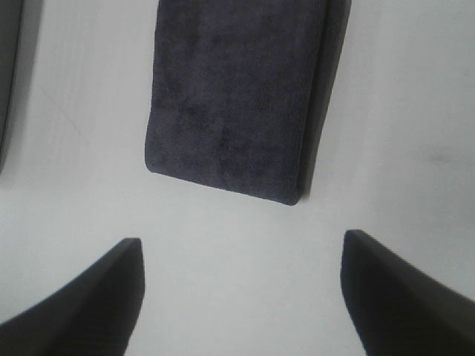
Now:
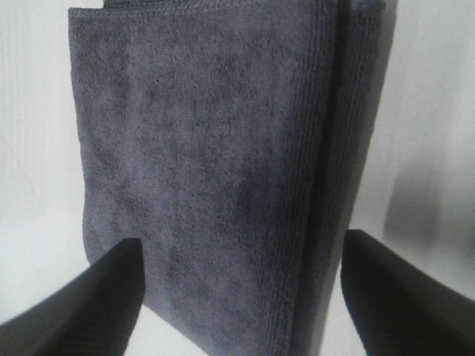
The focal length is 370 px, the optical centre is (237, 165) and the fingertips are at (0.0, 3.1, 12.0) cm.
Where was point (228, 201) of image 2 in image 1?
[265, 91]
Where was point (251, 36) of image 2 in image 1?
[283, 4]
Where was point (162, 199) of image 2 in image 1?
[217, 101]
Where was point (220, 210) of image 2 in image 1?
[258, 97]
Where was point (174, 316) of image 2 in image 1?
[221, 173]
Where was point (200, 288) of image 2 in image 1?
[245, 143]
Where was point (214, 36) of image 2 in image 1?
[260, 6]
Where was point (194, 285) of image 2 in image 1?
[240, 143]
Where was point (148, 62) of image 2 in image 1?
[214, 23]
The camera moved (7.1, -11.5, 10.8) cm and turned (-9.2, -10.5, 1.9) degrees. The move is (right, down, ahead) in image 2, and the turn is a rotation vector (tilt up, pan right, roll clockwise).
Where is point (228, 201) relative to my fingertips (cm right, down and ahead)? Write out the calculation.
Match in image 1: (265, 91)
Lens distortion: small
Without the rotation = (265, 91) rotated by (9.2, 10.5, -1.9) degrees = (334, 21)
Parallax in y = 21 - 201 = -180 px
Pixels from centre = 21 - 165 = -144 px
Depth = (focal length * move down - pixels from centre * move ahead) / parallax = (370 * (-11.5) - (-144) * 10.8) / (-180) = (-4255 - (-1555.2)) / (-180) = -2699.8 / (-180) = 15.0 cm
Right of the camera = (x - centre x) * depth / focal length = (228 - 237) * 15.0 / 370 = -0.4 cm
Down from the camera = (y - centre y) * depth / focal length = (201 - 165) * 15.0 / 370 = 1.5 cm
From the fingertips = (right, down, depth) - fingertips = (-0.4, 1.5, 15.0) - (0.0, 3.1, 12.0) = (-0.4, -1.6, 3.0) cm
Between the fingers? no
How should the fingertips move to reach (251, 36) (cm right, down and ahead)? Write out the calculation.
Match in image 1: (283, 4)
Lens distortion: small
Without the rotation = (283, 4) rotated by (9.2, 10.5, -1.9) degrees = (355, -85)
Parallax in y = -85 - 36 = -121 px
Pixels from centre = -85 - 165 = -250 px
Depth = (focal length * move down - pixels from centre * move ahead) / parallax = (370 * (-11.5) - (-250) * 10.8) / (-121) = (-4255 - (-2700)) / (-121) = -1555 / (-121) = 12.9 cm
Right of the camera = (x - centre x) * depth / focal length = (251 - 237) * 12.9 / 370 = 0.5 cm
Down from the camera = (y - centre y) * depth / focal length = (36 - 165) * 12.9 / 370 = -4.5 cm
From the fingertips = (right, down, depth) - fingertips = (0.5, -4.5, 12.9) - (0.0, 3.1, 12.0) = (0.5, -7.6, 0.9) cm
Between the fingers? no
